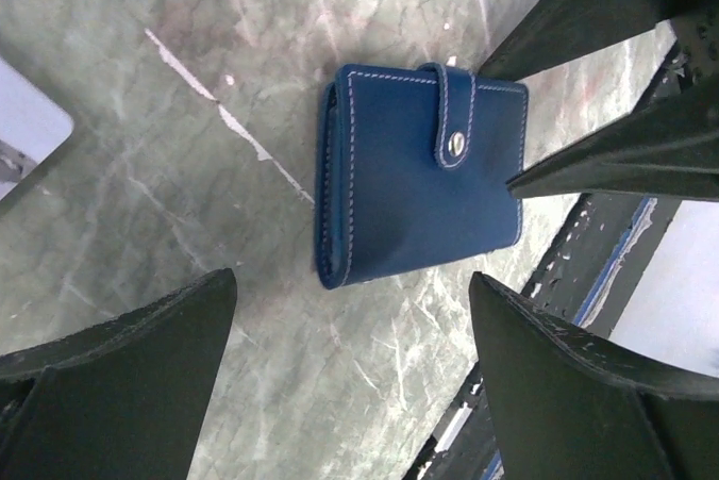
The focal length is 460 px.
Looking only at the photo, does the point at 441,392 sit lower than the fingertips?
yes
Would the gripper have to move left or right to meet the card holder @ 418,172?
right
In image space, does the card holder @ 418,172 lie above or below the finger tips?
above
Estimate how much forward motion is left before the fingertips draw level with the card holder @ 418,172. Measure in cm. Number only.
4.4
